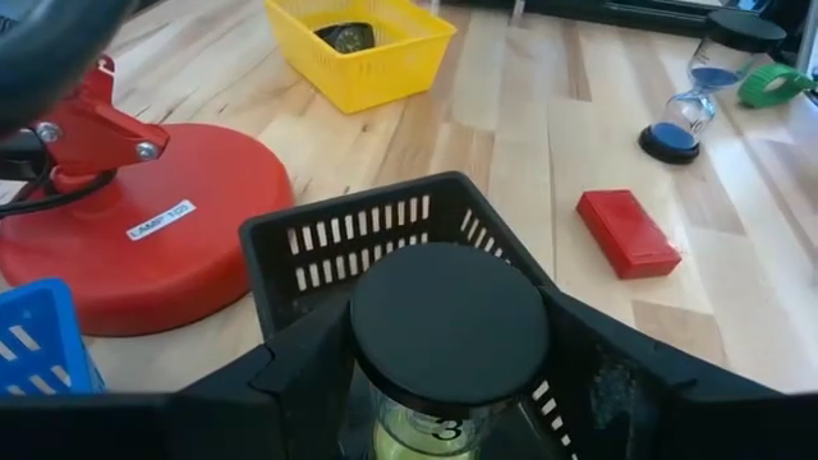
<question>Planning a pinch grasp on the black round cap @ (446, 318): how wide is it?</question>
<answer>4.2 centimeters</answer>
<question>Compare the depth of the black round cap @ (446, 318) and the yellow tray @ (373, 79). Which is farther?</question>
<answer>the yellow tray</answer>
